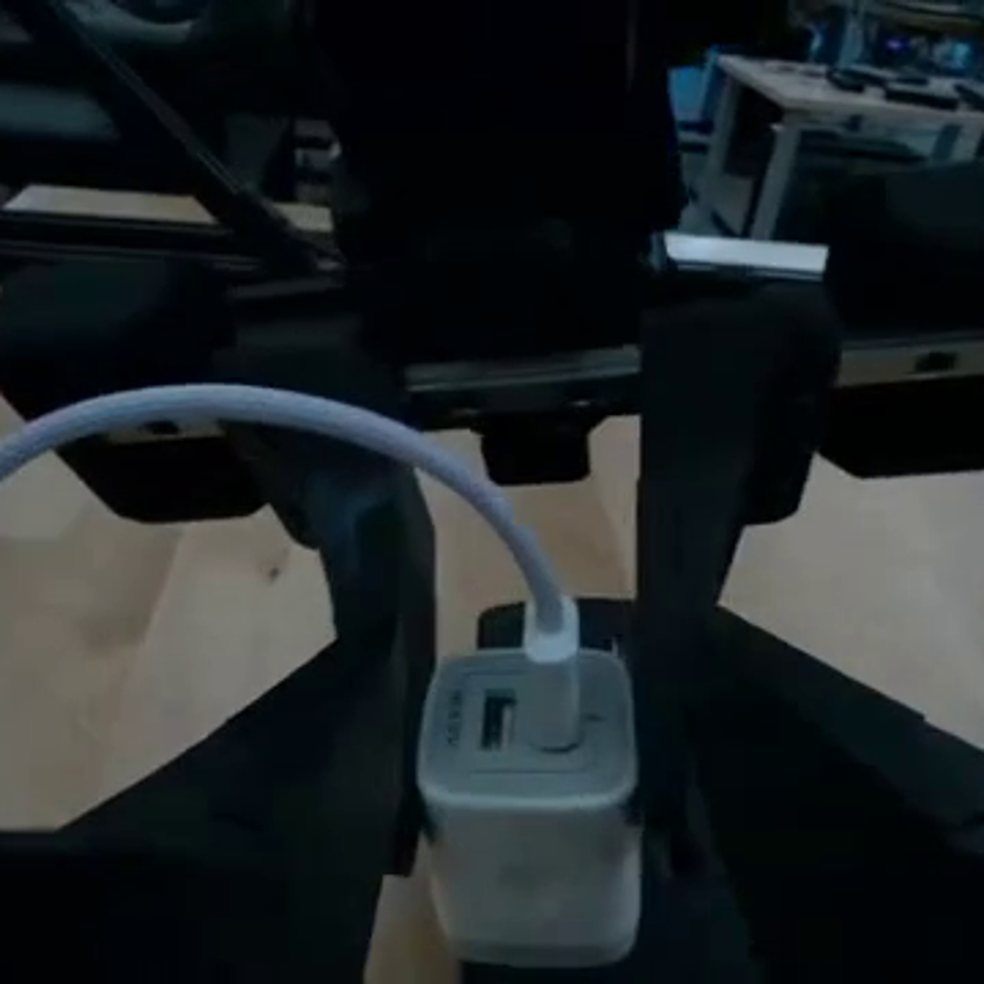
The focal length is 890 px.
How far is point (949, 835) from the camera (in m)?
0.057
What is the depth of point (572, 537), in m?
0.366
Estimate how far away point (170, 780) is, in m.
0.063
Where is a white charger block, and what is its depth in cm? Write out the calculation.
Location: (537, 837)
Opposite edges: (427, 809), (630, 809)
Size in the image = 630 - 427 = 203 px
Actual size ≈ 2.6 cm
Distance = focal length × actual size / size in the image = 890 × 2.6 / 203 = 11.4 cm
